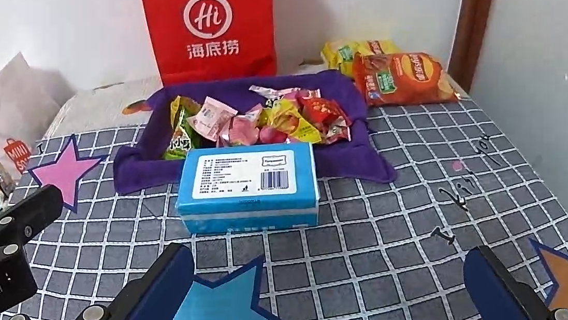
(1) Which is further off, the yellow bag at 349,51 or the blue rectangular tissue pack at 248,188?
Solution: It's the yellow bag.
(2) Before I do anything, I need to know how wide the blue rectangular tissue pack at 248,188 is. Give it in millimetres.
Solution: Just about 99 millimetres.
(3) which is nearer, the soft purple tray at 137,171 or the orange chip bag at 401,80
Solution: The soft purple tray, I think.
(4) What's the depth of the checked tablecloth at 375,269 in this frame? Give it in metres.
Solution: Maybe 0.323 metres.
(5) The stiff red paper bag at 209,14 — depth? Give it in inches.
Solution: 18.5 inches from the camera.
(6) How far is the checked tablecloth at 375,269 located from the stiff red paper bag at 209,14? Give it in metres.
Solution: roughly 0.457 metres
